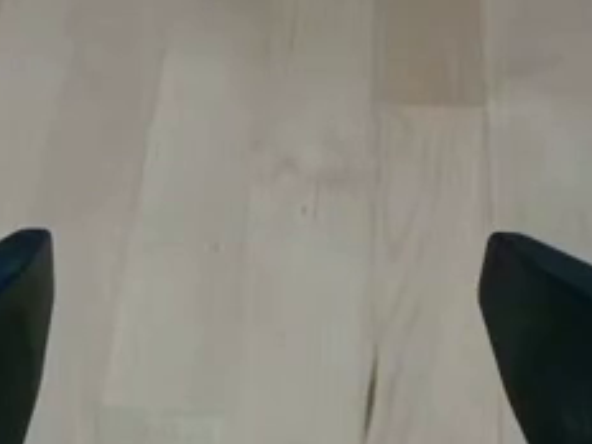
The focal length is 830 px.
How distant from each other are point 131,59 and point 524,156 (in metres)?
0.179

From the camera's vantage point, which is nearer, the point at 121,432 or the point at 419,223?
the point at 121,432

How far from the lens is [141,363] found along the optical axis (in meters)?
0.313

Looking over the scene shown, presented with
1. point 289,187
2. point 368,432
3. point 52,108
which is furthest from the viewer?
point 52,108

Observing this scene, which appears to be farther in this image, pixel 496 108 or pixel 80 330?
pixel 496 108

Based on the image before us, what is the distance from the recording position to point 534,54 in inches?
14.24

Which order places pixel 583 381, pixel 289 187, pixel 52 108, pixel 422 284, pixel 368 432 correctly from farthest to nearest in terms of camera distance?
1. pixel 52 108
2. pixel 289 187
3. pixel 422 284
4. pixel 368 432
5. pixel 583 381

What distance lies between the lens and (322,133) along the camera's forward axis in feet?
1.157

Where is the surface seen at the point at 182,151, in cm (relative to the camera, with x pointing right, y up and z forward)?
(-5.0, 3.0, 35.4)

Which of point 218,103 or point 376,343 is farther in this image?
point 218,103

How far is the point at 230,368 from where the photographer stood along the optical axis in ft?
1.017

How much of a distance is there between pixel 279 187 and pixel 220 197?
25 millimetres

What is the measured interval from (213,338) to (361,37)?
0.499 ft

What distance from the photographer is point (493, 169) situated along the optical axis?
1.114 ft

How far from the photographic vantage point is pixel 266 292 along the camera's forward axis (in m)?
0.322

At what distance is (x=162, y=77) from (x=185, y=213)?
0.072 m

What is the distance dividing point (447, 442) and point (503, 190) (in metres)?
0.100

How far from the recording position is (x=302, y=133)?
0.353 meters

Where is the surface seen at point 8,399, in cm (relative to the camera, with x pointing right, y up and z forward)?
(-3.2, -2.0, 9.0)

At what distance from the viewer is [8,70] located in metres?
0.382

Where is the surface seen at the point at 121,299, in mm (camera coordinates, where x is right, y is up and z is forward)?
(-70, -31, 325)

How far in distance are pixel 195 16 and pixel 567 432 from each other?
1.073 feet

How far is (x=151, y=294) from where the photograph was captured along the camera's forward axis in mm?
326
